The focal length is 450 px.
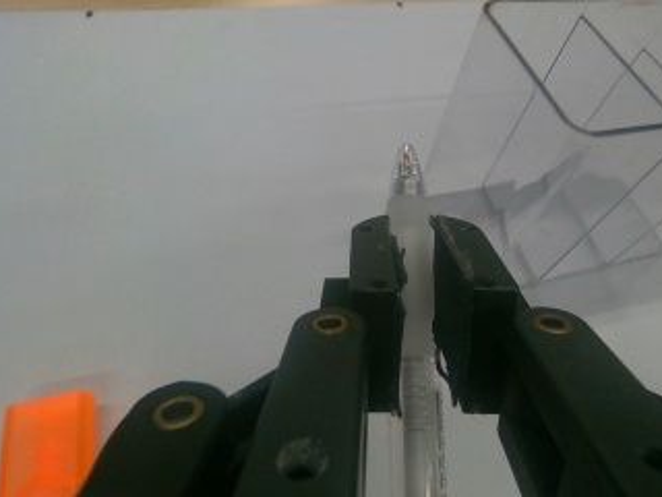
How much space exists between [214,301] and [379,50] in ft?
0.645

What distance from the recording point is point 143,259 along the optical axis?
0.194 metres

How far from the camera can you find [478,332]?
7.6cm

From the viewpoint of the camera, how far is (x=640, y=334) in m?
0.192

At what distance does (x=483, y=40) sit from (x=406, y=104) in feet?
0.408

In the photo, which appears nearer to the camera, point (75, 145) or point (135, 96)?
point (75, 145)

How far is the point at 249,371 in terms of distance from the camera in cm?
17.2

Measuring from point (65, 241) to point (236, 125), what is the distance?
0.322 feet

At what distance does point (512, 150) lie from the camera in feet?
0.472

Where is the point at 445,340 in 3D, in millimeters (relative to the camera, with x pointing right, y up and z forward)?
(23, -18, 88)

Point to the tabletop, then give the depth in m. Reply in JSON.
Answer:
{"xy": [156, 187], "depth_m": 0.215}

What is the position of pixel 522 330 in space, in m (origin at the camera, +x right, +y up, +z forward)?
(0.031, -0.013, 0.070)

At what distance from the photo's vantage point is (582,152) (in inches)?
4.47

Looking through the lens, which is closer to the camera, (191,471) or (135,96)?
(191,471)

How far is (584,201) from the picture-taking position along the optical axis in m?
0.141

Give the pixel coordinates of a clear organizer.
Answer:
[615,145]

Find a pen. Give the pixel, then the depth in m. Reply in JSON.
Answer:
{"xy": [410, 222], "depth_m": 0.101}

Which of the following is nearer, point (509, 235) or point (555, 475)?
point (555, 475)

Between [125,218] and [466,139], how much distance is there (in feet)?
0.491

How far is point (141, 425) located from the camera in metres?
0.059

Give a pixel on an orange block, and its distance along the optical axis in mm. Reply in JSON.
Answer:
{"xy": [50, 444], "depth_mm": 140}
